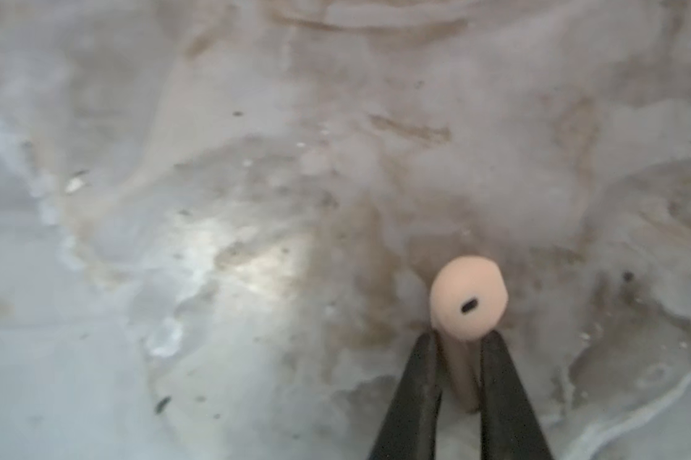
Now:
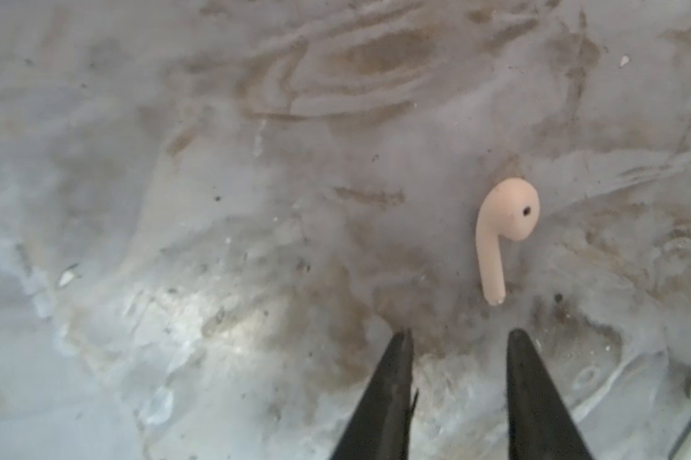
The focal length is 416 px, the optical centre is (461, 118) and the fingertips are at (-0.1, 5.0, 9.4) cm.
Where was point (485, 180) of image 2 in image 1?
[549, 125]
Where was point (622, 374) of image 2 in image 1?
out of view
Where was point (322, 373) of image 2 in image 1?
[345, 326]
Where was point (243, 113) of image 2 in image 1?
[271, 17]
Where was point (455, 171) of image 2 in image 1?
[514, 110]
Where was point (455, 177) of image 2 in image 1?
[513, 117]
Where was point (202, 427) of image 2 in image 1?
[211, 367]
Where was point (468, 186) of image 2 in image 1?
[528, 130]
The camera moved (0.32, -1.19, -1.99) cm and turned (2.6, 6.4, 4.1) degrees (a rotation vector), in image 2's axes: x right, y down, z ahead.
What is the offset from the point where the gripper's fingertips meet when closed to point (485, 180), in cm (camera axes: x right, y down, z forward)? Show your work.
Same point in image 1: (549, 125)
Lens distortion: small, but non-square pixels can throw off triangulation
Depth ≈ 12.0 cm
Right of the camera = (x - centre x) · depth / focal length = (485 - 461) · 12.0 / 416 = 0.7 cm
Down from the camera = (y - centre y) · depth / focal length = (180 - 118) · 12.0 / 416 = 1.8 cm
From the fingertips = (right, down, depth) - fingertips = (0.7, 1.8, 12.0) - (-0.1, 5.0, 9.4) = (0.8, -3.2, 2.6) cm
Between the fingers? no
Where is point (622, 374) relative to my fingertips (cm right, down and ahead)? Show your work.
Same point in image 1: out of view, so can't triangulate
Depth ≈ 13.1 cm
Right of the camera ≈ 5.1 cm
Down from the camera ≈ 7.6 cm
From the fingertips = (right, down, depth) - fingertips = (5.1, 7.6, 13.1) - (-0.1, 5.0, 9.4) = (5.2, 2.6, 3.7) cm
Between the fingers? no
